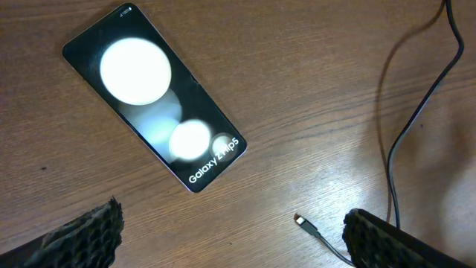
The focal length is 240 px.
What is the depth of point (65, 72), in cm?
19.7
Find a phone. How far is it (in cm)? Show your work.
Pixel: (121, 56)
Edge pixels: (93, 24), (223, 170)
Apparent size = sqrt((223 - 93)^2 + (170 - 24)^2) = 195 px
True size ≈ 16.7 cm
Depth = focal length * true size / apparent size = 240 * 16.7 / 195 = 20.6 cm
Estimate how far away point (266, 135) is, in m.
0.25
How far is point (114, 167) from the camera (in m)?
0.21
